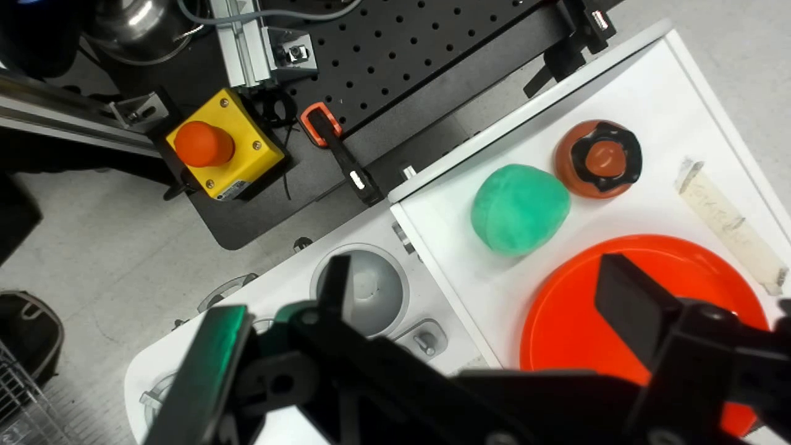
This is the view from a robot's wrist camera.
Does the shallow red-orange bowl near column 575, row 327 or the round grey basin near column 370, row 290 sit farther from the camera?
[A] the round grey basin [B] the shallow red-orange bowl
A

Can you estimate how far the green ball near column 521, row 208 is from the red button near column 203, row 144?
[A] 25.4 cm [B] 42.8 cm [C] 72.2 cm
A

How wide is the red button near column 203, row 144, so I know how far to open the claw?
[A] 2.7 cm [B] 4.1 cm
B

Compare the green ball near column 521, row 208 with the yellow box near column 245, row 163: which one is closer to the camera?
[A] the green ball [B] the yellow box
A

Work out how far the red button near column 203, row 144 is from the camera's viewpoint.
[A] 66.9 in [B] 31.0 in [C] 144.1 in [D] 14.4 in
D

